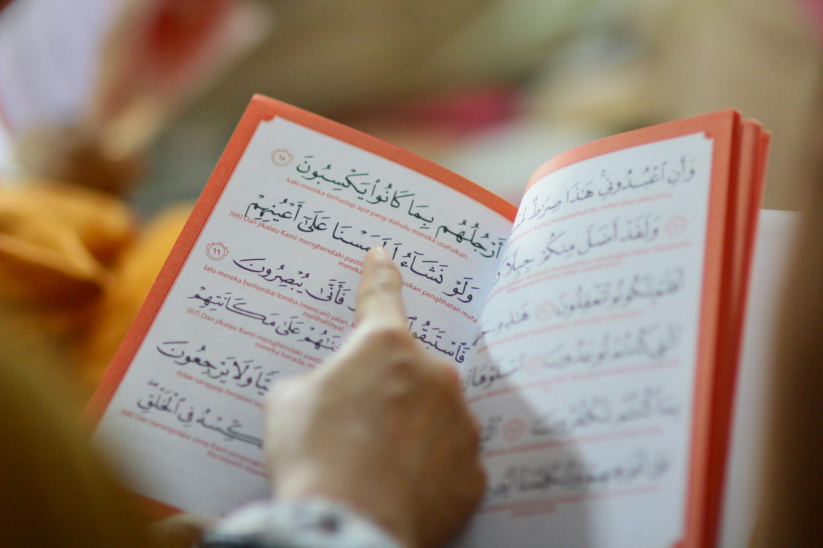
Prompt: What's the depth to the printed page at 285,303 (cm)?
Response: 29.3 centimeters

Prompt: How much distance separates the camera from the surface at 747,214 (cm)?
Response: 26.7 centimeters

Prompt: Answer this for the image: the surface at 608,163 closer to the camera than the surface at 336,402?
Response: Nope

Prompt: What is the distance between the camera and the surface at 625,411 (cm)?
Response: 25.3 centimeters

